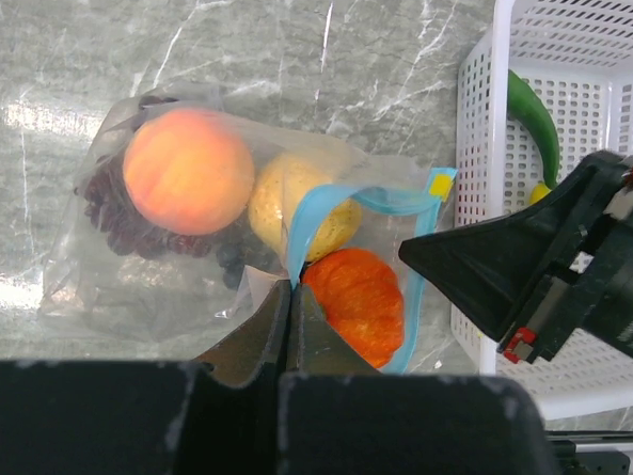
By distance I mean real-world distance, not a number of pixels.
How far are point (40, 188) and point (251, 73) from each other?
0.627ft

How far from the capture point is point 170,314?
0.35 metres

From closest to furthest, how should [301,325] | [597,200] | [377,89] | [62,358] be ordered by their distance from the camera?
1. [301,325]
2. [597,200]
3. [62,358]
4. [377,89]

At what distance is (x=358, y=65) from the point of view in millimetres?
379

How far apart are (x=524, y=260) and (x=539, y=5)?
247mm

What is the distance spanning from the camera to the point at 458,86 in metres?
0.40

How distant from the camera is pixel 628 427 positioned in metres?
0.53

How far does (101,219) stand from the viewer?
0.33 meters

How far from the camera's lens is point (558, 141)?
41.7cm

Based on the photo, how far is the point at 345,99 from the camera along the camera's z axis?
37.9 centimetres

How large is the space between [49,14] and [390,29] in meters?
0.28

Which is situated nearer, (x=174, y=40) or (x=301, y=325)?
(x=301, y=325)

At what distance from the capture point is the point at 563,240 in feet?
0.61

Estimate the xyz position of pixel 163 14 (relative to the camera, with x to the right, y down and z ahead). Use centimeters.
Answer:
(-12.2, -17.8, 33.1)

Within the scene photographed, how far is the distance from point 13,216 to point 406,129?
339 mm

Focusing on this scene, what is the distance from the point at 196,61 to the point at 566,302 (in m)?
0.31

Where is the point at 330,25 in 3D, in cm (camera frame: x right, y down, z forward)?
(1.2, -18.7, 36.9)

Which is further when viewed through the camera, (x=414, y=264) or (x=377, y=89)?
(x=377, y=89)

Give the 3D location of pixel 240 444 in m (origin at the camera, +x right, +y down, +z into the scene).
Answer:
(-0.010, 0.028, 0.055)

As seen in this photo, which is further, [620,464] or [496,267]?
[620,464]

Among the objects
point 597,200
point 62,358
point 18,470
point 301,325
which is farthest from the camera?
point 62,358

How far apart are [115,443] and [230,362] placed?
5.0 cm

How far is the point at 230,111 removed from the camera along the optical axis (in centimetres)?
35.1
